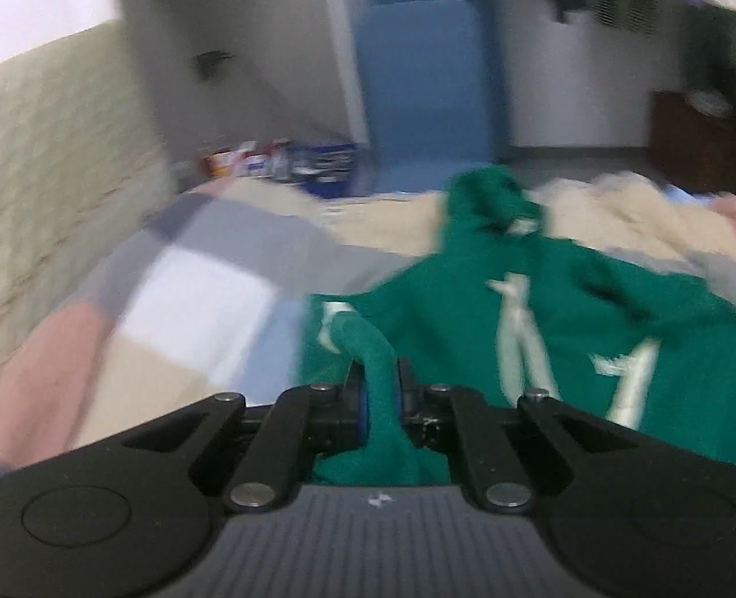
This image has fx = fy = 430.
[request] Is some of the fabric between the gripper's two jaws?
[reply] Yes, it is.
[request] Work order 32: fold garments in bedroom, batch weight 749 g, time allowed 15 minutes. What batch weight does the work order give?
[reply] The work order gives a batch weight of 749 g.
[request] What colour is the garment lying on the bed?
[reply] Dark green
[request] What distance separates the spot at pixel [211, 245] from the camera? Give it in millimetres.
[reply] 644
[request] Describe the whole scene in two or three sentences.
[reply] A black gripper reaches in from the bottom of the view, over a green garment with pale strips that is spread on a bed. The bedding beneath it has a patchwork of coloured checks. Behind the bed are pale walls, a blue panel and a small cluster of colourful items.
